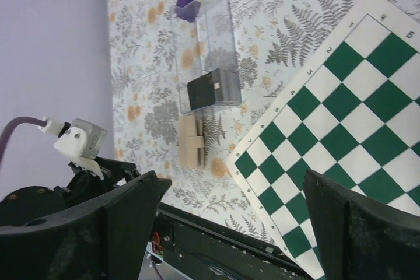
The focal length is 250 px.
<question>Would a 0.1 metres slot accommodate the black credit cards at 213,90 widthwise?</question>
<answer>Yep.</answer>
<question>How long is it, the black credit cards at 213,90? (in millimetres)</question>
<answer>Around 97 millimetres, longest side.</answer>
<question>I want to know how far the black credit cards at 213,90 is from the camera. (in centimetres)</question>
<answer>Maybe 42.0 centimetres.</answer>
